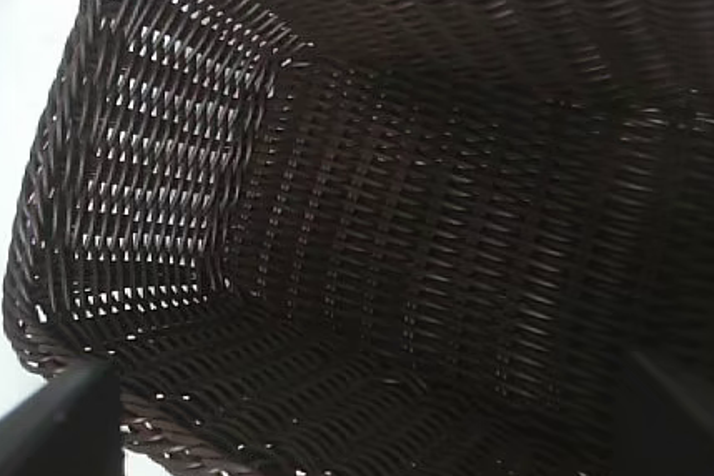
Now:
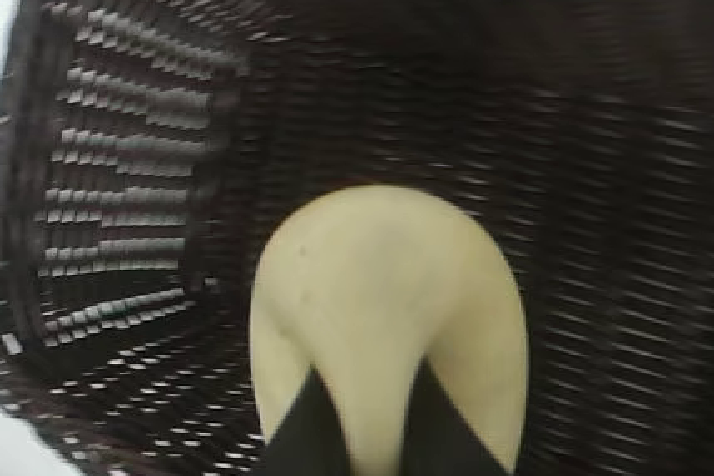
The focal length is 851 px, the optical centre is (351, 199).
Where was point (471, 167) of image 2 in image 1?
[462, 168]
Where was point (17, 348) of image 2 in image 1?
[49, 315]
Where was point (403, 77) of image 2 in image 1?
[407, 93]
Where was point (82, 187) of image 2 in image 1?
[118, 182]
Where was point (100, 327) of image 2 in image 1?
[123, 308]
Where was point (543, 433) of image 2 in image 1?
[520, 406]
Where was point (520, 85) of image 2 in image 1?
[507, 96]
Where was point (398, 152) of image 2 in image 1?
[400, 158]
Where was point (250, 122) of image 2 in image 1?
[272, 137]
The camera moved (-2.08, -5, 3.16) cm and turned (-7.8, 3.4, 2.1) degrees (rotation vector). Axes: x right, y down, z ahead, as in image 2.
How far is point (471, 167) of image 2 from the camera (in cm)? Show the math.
Match in image 1: (462, 168)
Lens distortion: small
With the camera's turn undone = (462, 168) rotated by (7.8, -3.4, -2.1) degrees = (409, 48)
Disparity in y = 48 - 167 = -119 px
Pixels from centre = 48 - 199 = -151 px
Depth = (focal length × move down - pixels from centre × move ahead) / disparity = (851 × (-5) - (-151) × 3.16) / (-119) = (-4255 - (-477.16)) / (-119) = -3777.84 / (-119) = 31.7 cm
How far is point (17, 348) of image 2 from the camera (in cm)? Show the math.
Match in image 1: (49, 315)
Lens distortion: small
With the camera's turn undone = (49, 315) rotated by (7.8, -3.4, -2.1) degrees = (-3, 212)
Disparity in y = 212 - 348 = -136 px
Pixels from centre = 212 - 199 = 13 px
Depth = (focal length × move down - pixels from centre × move ahead) / disparity = (851 × (-5) - 13 × 3.16) / (-136) = (-4255 - 41.08) / (-136) = -4296.08 / (-136) = 31.6 cm
